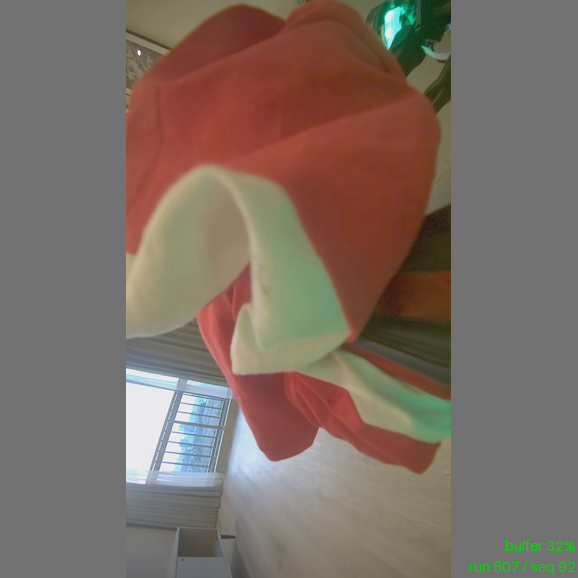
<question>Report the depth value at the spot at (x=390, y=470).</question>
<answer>2.2 ft.</answer>
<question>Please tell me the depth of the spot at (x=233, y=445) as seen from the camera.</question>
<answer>Close to 9.0 ft.</answer>
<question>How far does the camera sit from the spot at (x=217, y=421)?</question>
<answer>Roughly 10.4 ft from the viewpoint.</answer>
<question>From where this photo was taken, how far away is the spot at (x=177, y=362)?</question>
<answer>It's roughly 10.6 ft from the lens.</answer>
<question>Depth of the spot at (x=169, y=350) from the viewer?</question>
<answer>10.8 ft, roughly.</answer>
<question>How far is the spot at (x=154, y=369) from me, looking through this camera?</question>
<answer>I'd estimate 10.1 ft.</answer>
